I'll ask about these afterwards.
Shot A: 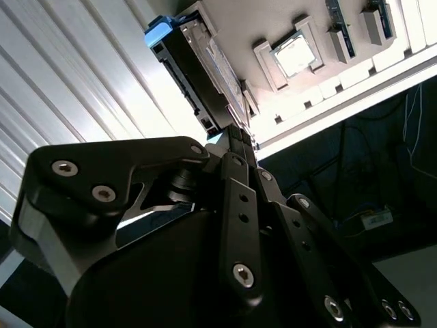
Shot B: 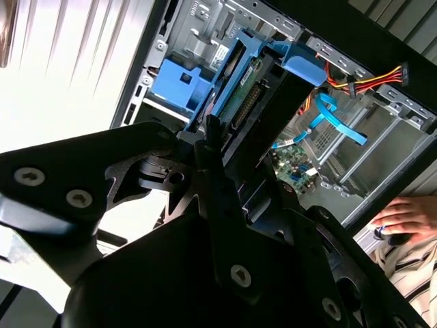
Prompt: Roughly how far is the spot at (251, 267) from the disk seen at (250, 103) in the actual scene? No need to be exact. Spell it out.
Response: eighty-five millimetres

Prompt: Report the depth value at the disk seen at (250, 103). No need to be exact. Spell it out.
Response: one hundred thirty-three millimetres

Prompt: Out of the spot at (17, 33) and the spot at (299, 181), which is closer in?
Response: the spot at (17, 33)

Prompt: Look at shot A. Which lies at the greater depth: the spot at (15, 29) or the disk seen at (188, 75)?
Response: the spot at (15, 29)

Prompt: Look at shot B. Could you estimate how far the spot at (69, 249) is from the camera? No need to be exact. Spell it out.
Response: sixty-seven millimetres

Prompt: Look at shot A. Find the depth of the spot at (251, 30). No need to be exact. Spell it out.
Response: two hundred eighty-five millimetres

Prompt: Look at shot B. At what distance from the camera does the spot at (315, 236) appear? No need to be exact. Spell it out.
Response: ninety-four millimetres

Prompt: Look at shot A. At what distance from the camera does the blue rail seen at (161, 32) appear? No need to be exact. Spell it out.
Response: one hundred forty-six millimetres

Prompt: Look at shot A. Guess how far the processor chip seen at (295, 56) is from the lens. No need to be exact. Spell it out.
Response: two hundred eighty-six millimetres

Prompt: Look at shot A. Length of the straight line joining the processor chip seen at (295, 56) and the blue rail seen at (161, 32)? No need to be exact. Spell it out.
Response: one hundred eighty-five millimetres

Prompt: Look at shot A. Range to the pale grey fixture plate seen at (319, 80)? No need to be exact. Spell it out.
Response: three hundred nine millimetres

